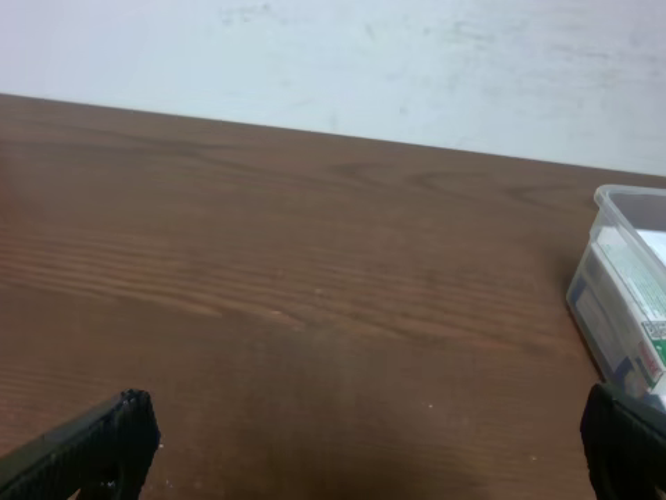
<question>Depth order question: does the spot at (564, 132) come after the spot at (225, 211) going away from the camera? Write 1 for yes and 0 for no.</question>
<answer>1</answer>
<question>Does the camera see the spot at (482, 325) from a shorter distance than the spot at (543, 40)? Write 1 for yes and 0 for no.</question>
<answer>1</answer>
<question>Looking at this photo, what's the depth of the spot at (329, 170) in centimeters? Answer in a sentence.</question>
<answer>Seen from the camera, the spot at (329, 170) lies at a depth of 53.0 centimeters.</answer>
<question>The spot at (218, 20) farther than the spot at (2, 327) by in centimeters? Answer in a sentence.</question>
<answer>Along the optical axis, the spot at (218, 20) is offset behind the spot at (2, 327) by 23.4 centimeters.</answer>
